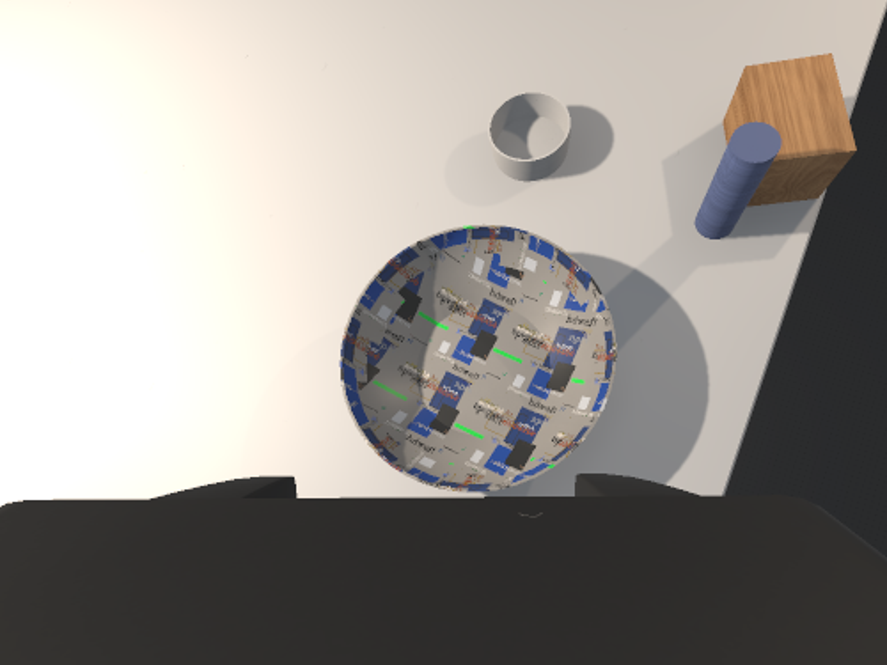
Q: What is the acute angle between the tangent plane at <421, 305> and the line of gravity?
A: around 51°
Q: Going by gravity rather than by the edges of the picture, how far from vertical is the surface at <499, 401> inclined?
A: around 90°
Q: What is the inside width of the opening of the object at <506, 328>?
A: around 7.2 inches
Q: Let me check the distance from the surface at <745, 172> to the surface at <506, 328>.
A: around 7.2 inches
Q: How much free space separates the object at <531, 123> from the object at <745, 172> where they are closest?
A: around 4.4 inches
